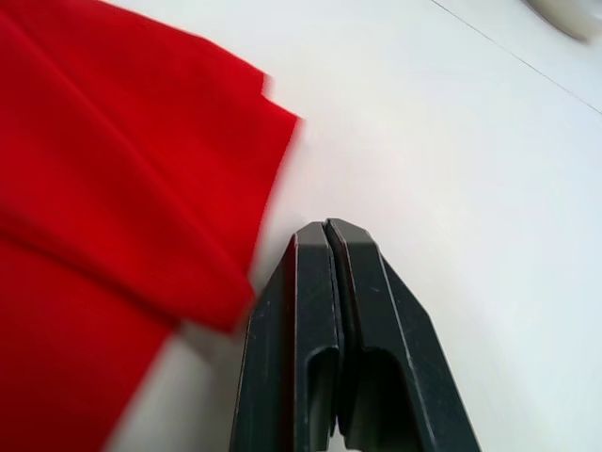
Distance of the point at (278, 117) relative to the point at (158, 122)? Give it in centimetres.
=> Approximately 3.4cm.
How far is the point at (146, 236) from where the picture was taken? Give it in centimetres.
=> That's 8.2cm.
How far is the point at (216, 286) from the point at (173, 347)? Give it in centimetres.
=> 1.5cm
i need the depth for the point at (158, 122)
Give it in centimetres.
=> About 10.1cm from the camera.
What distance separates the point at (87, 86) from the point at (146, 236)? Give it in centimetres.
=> 4.6cm
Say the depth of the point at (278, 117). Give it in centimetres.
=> About 10.9cm.
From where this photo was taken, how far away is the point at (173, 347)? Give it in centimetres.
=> Roughly 7.4cm.
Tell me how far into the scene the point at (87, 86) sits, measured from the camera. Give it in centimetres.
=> 9.6cm, roughly.
